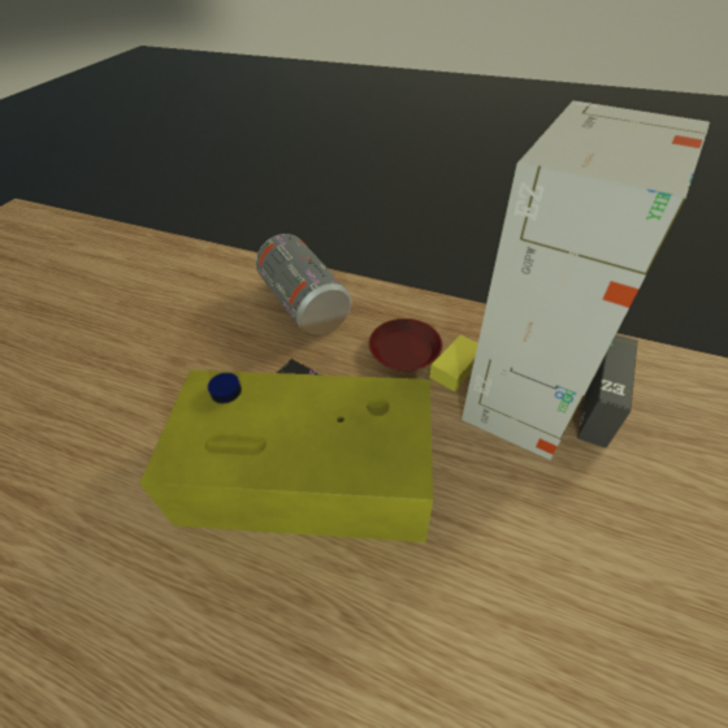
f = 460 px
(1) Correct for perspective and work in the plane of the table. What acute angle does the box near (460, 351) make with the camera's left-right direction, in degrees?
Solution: ~50°
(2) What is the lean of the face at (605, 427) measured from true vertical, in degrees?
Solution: ~0°
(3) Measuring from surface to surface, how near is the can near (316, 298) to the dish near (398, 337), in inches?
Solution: ~1.4 inches
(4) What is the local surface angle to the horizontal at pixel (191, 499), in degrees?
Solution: ~90°
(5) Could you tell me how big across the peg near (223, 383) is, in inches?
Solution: ~1.0 inches
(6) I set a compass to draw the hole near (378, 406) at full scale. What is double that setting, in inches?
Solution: ~0.7 inches
